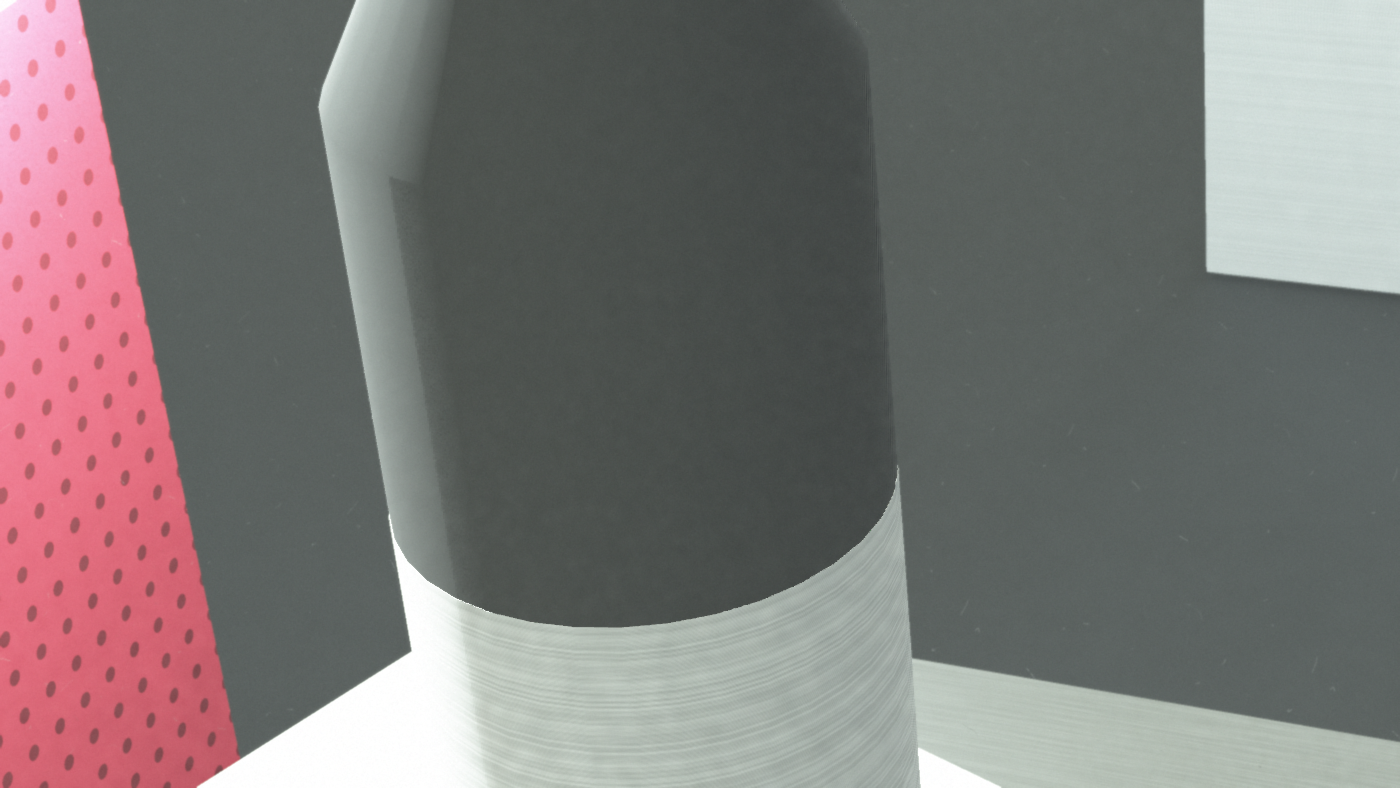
### Depth estimate for point (324, 215), please. Use cm. Number only.
377

### Please estimate how far point (454, 376) lies from point (33, 453). Use cm. Number only.
106

### From where the camera sits, does point (807, 574) lie nearer than point (33, 453)?
yes

### Determine whether point (454, 376) is located at a distance greater than 100 cm from the camera.
no

### Please estimate how far point (369, 419) lies from point (324, 215). Use cm. Number only.
53

